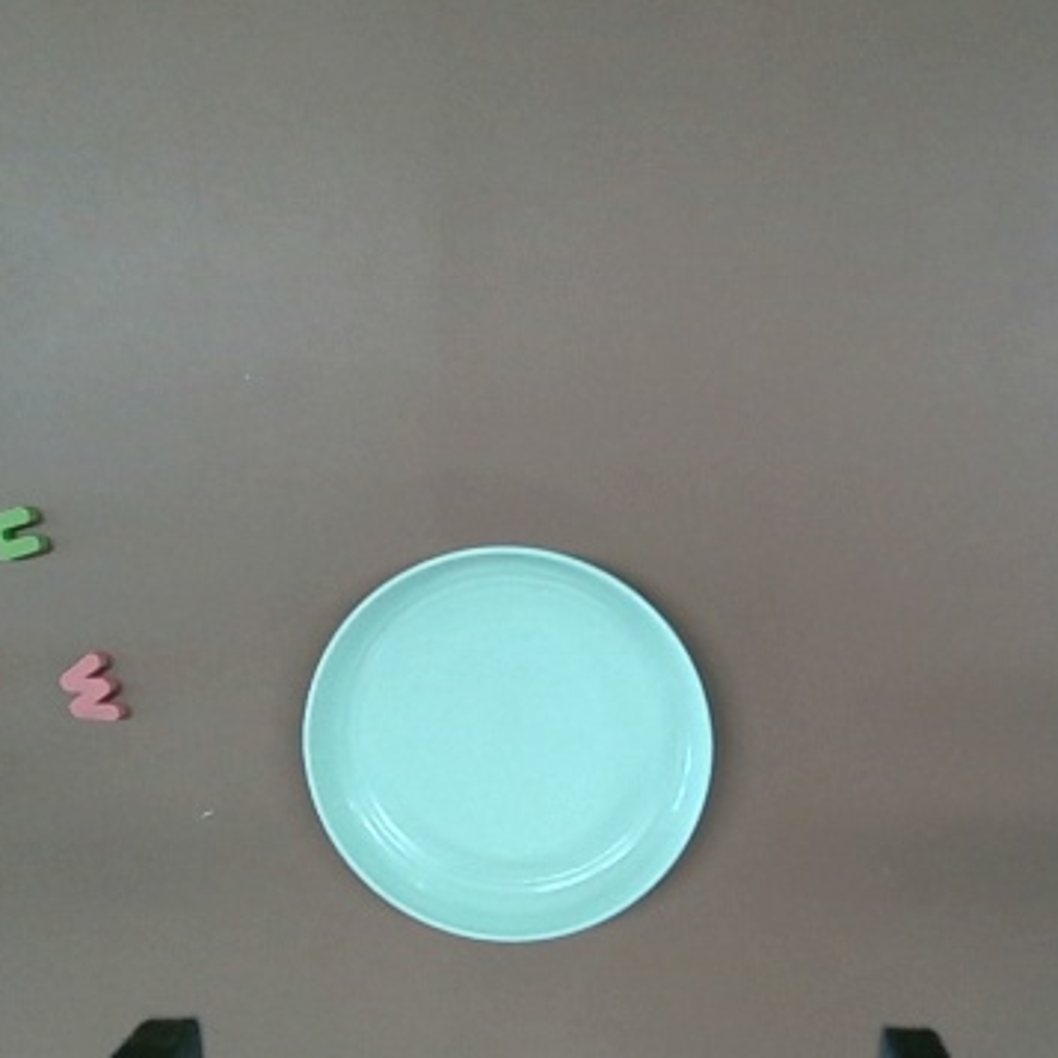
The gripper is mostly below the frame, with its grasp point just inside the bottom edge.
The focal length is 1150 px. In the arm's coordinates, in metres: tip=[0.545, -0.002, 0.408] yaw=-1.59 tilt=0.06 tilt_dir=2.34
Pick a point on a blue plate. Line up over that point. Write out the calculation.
Blue plate: at (505, 712)
Spot straight below the gripper: (630, 630)
Gap right in the picture ~ -0.062 m
Gap up in the picture ~ -0.043 m
Picture right, in the arm's axes = (cos(yaw), sin(yaw)) = (cos(-1.59), sin(-1.59)) = (-0.019, -1.000)
Picture up, in the arm's axes = (-sin(yaw), cos(yaw)) = (1.000, -0.019)
Move = gap right * picture right + gap up * picture up = -0.062 * (-0.019, -1.000) + (-0.043) * (1.000, -0.019) = (-0.042, 0.063) m
New position = tip + move = (0.545, -0.002) + (-0.042, 0.063) = (0.503, 0.061) m
Length of the move = sqrt((-0.042)**2 + 0.063**2) = 0.076 m
Lined up before the move (within 0.02 m)? 0.076 >= 0.02, so no
